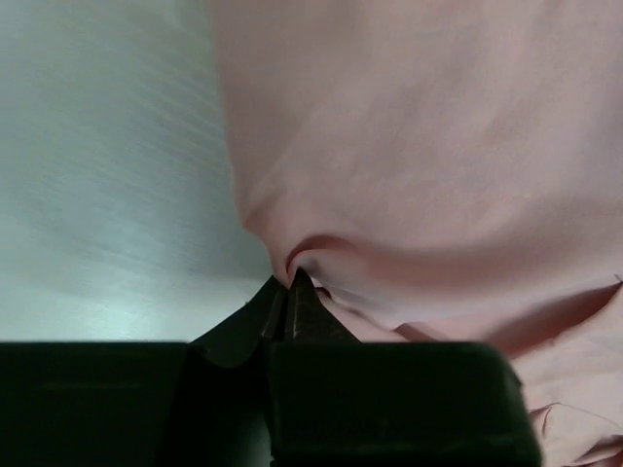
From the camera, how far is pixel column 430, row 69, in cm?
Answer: That's 9.5 cm.
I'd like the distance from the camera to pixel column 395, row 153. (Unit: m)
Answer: Roughly 0.112 m.
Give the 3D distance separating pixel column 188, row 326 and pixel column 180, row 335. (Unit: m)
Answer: It's about 0.011 m.
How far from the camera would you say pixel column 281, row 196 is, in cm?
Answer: The camera is 12.1 cm from pixel column 281, row 196.
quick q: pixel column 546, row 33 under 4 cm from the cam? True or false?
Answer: false
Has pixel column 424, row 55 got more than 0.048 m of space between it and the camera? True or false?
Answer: true
